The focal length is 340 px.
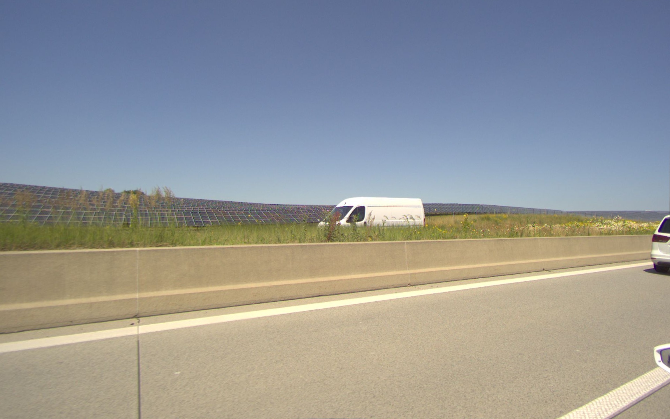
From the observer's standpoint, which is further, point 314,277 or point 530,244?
point 530,244

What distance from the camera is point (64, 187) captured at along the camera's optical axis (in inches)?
183

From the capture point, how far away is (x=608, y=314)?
520 cm

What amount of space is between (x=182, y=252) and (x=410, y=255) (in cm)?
450

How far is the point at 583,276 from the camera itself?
842 centimetres

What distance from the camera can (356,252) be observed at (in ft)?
22.1

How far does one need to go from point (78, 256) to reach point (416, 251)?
233 inches

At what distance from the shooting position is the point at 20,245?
14.6 feet

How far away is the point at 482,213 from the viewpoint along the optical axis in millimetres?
48449

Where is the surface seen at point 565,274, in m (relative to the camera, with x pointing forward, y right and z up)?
(8.63, 5.72, -1.50)

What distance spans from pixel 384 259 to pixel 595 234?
30.2 ft

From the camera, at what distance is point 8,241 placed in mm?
4387

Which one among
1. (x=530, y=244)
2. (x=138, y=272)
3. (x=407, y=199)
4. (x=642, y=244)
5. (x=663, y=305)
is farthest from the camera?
(x=407, y=199)

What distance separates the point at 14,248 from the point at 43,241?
1.03 feet

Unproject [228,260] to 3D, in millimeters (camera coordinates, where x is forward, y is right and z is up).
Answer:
(5482, -1746, -743)

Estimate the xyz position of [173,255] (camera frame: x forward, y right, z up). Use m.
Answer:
(5.09, -2.42, -0.61)

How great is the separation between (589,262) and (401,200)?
27.9 feet

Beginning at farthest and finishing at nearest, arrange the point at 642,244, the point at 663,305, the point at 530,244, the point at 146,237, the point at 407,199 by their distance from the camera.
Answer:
the point at 407,199
the point at 530,244
the point at 642,244
the point at 663,305
the point at 146,237

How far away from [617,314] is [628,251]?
372 cm

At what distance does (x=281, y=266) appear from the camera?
590 cm

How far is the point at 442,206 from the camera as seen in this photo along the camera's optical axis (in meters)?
19.3

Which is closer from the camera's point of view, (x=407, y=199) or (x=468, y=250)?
(x=468, y=250)

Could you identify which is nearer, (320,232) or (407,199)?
(320,232)
